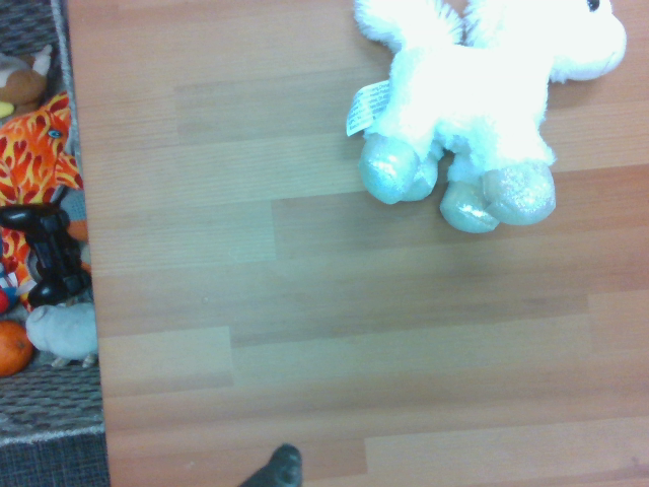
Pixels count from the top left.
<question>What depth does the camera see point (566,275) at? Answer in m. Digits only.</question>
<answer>0.423</answer>
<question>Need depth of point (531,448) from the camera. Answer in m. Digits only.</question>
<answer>0.420</answer>
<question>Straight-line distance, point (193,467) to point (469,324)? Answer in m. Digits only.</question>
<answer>0.212</answer>
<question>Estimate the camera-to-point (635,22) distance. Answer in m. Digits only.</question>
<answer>0.425</answer>
